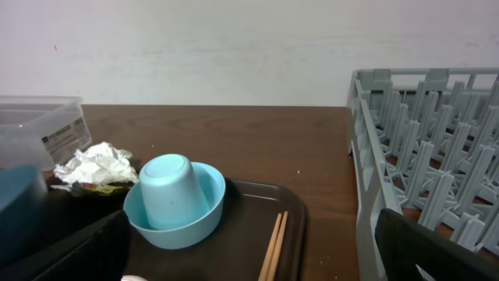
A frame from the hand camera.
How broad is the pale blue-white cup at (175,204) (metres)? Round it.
0.06
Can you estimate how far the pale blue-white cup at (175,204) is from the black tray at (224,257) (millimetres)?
79
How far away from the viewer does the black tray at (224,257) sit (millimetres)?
274
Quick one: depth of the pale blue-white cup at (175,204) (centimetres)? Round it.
27
